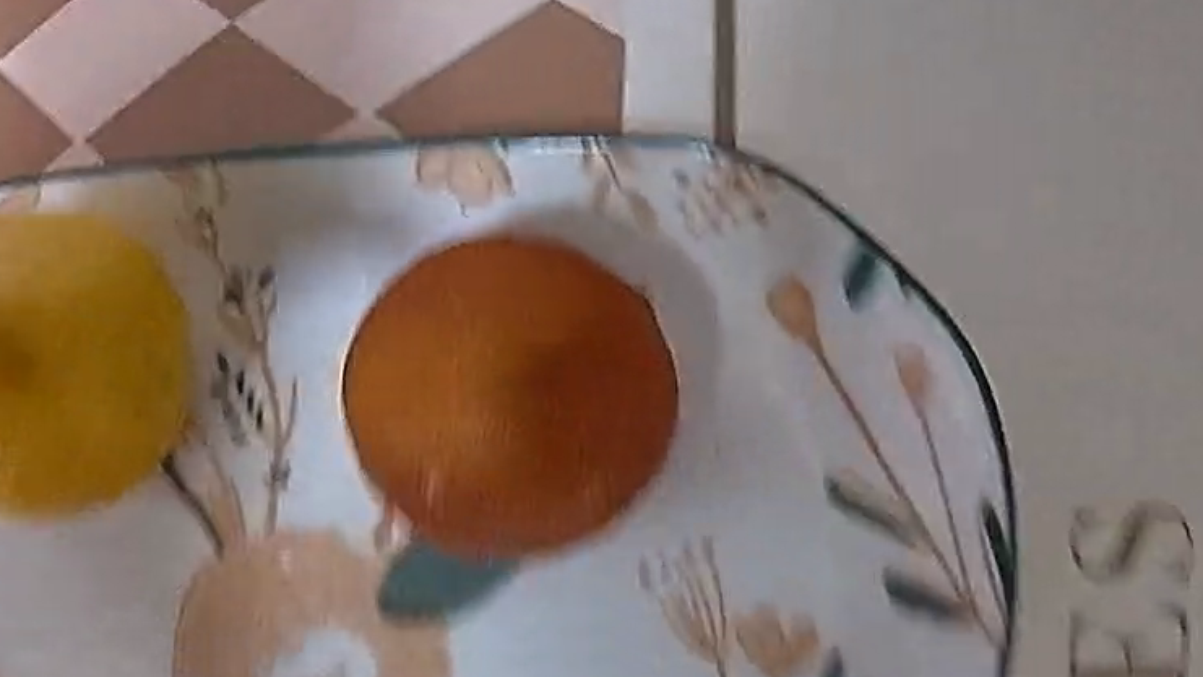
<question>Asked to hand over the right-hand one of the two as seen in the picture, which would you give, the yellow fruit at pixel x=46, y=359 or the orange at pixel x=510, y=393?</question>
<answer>the orange</answer>
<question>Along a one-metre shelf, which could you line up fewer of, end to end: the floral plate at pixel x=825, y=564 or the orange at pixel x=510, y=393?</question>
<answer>the floral plate</answer>
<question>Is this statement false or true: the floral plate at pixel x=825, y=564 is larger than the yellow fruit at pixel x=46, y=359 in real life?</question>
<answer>true</answer>
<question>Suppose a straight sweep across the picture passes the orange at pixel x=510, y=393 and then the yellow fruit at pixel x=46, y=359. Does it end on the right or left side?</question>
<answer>left</answer>
